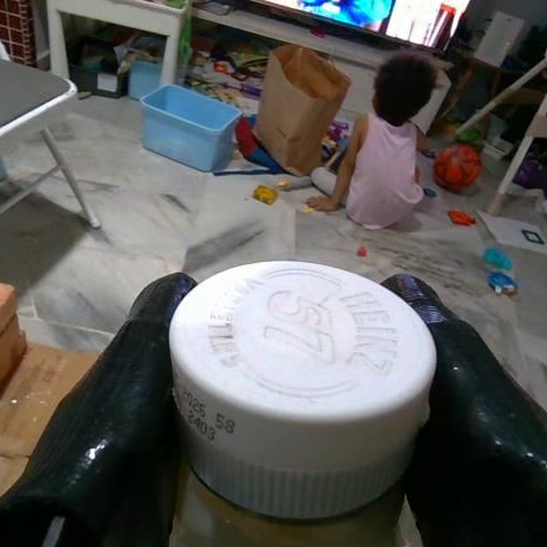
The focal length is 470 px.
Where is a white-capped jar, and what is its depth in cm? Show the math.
Location: (301, 370)
Opposite edges: (173, 390), (429, 390)
Apparent span = 429 - 173 = 256 px
Real span ≈ 3.4 cm
Distance = focal length · real span / apparent span = 470 · 3.4 / 256 = 6.2 cm
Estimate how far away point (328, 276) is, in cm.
7.8
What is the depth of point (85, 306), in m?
1.064
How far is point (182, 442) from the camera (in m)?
0.065
